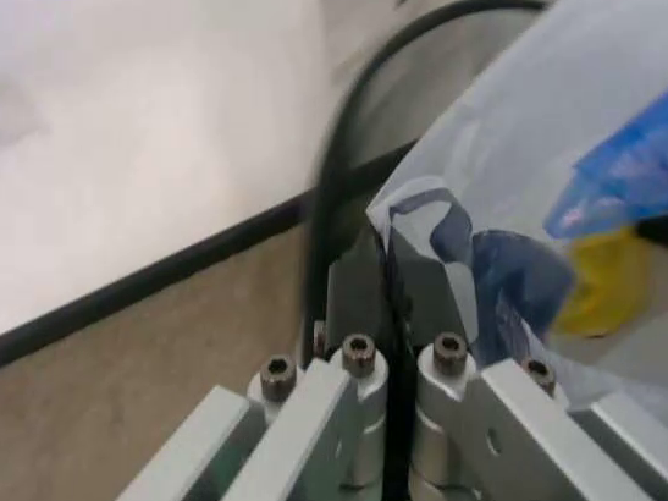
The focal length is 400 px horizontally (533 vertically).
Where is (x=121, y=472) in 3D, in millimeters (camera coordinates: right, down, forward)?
(-272, 213, 515)

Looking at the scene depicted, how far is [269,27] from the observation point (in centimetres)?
38.5

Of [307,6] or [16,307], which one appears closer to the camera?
[307,6]

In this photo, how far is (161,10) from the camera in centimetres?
33.0

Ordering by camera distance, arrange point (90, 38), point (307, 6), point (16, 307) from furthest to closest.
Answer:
point (16, 307), point (307, 6), point (90, 38)

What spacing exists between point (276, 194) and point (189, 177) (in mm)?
138

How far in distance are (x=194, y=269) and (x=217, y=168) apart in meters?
0.165

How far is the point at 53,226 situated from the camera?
1.431ft

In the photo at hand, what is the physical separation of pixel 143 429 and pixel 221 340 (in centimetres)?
13.1

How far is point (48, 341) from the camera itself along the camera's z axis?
0.560 metres

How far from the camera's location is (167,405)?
0.546 m

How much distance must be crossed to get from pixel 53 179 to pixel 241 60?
0.670 ft

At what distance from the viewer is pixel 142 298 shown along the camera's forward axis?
23.32 inches

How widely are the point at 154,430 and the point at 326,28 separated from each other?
0.439m

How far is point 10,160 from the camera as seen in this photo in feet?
1.182

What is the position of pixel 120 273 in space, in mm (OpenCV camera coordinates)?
(-288, 23, 541)

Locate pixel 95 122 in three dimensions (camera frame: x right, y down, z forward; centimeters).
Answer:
(-22.2, -8.9, 37.3)

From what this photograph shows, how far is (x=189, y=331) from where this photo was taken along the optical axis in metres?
0.581

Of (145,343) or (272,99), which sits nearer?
(272,99)

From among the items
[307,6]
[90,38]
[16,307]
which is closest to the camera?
[90,38]

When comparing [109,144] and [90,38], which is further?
[109,144]

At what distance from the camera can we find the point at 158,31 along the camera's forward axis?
340 mm

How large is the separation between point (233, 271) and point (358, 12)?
347 millimetres
